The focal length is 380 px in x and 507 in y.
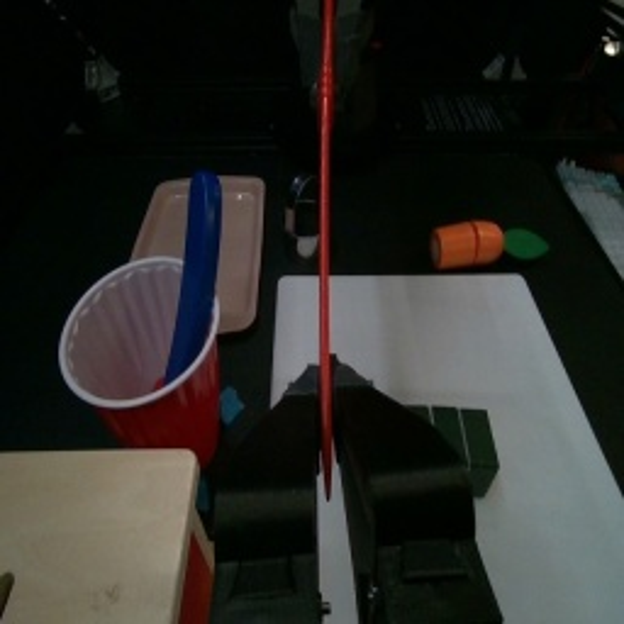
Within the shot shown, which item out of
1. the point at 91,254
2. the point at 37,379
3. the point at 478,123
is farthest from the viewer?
the point at 478,123

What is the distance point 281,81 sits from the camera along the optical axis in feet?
2.476

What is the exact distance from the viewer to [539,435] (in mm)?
311

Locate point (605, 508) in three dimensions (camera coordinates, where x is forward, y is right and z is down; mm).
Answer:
(277, 218, 106)

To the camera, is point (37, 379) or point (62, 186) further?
point (62, 186)

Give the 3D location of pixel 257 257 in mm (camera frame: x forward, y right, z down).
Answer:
(443, -65, -54)

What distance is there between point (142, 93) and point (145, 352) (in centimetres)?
61.6

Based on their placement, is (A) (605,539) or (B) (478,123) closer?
(A) (605,539)

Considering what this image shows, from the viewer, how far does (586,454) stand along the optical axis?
11.84 inches

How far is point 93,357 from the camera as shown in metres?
0.268

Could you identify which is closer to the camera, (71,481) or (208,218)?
(71,481)

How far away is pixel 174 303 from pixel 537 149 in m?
0.589

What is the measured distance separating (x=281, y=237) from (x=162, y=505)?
33.1cm

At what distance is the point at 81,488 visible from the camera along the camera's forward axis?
18.8cm

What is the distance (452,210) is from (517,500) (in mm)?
311

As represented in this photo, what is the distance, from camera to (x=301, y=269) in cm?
43.9

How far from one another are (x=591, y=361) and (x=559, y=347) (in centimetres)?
2.7

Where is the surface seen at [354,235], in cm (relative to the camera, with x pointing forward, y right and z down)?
(47.7, 5.3, -7.9)

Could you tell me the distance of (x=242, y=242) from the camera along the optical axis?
477mm

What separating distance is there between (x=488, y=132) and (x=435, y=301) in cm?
33.2

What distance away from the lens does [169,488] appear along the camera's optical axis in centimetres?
18.7

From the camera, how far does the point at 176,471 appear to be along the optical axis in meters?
0.192

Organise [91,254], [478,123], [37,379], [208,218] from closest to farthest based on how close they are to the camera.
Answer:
1. [208,218]
2. [37,379]
3. [91,254]
4. [478,123]
